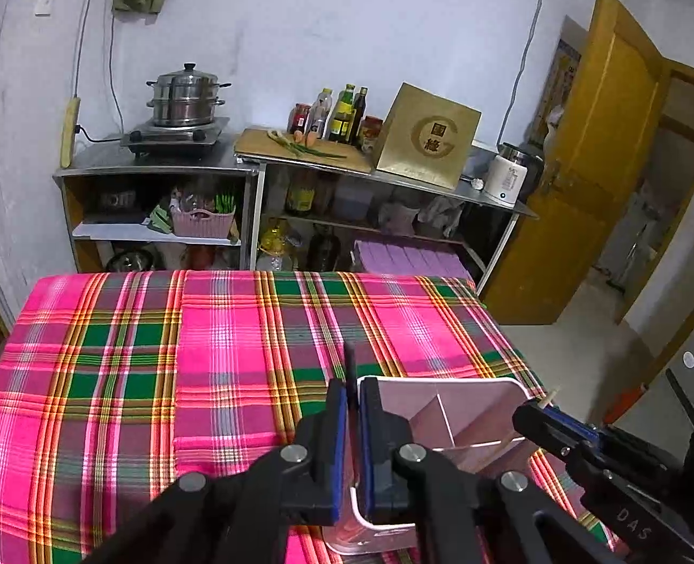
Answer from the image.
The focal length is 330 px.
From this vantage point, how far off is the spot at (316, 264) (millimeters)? roughly 1566 millimetres
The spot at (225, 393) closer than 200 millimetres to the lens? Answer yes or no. no
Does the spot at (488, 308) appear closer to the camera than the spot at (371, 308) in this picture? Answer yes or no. no
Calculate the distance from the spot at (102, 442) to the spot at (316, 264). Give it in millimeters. roughly 1363 millimetres
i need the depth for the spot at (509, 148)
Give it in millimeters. roughly 1077 millimetres
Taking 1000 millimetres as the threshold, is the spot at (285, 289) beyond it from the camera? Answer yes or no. no
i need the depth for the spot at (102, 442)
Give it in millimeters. roughly 227 millimetres
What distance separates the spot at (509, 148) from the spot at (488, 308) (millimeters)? roughly 848 millimetres
